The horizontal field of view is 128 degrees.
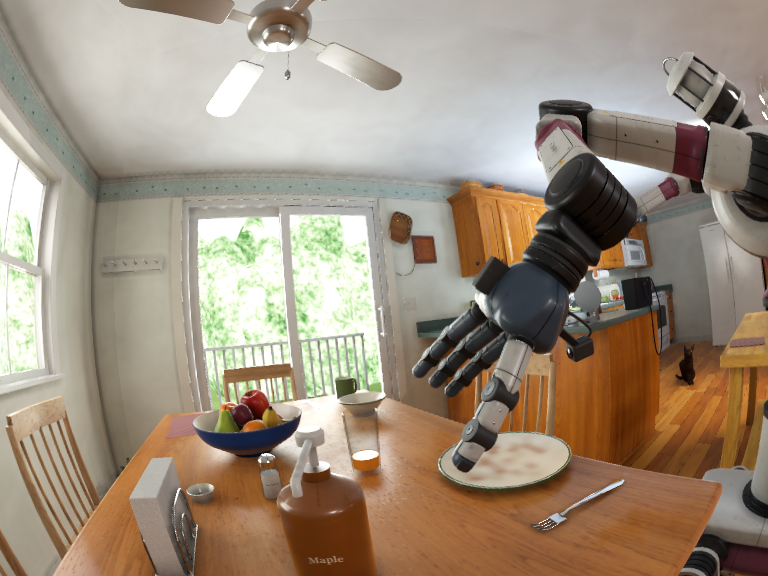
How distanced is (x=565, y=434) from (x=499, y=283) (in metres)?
2.011

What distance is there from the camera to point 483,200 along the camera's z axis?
296.4 centimetres

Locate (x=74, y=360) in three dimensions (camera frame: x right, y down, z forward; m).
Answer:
(-1.883, 0.441, 1.457)

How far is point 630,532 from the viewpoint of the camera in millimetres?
273

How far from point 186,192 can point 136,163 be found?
46.0cm

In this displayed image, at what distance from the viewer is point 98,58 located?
89.7 centimetres

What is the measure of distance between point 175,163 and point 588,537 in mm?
2745

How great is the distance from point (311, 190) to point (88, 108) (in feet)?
5.845

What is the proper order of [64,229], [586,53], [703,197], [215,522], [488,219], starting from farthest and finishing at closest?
[703,197]
[488,219]
[64,229]
[586,53]
[215,522]

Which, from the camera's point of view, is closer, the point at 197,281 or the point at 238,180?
the point at 197,281

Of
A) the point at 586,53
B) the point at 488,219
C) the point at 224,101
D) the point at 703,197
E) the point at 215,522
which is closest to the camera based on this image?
the point at 215,522

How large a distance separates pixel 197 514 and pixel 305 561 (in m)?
0.311

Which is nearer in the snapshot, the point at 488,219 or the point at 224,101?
the point at 224,101

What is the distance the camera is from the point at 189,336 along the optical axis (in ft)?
6.954

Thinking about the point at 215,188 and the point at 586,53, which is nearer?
the point at 586,53

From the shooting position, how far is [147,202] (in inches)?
81.42

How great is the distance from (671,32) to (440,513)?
2.216 metres

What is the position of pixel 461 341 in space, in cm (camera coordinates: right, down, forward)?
(8.3, 5.7, 35.8)

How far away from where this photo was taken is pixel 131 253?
1.987 m

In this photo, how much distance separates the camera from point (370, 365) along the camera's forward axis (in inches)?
272.56

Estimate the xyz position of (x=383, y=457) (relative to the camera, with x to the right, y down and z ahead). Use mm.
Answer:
(-1, 378, 703)

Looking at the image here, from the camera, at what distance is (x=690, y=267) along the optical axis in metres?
4.037

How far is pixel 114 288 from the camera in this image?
190.6 centimetres
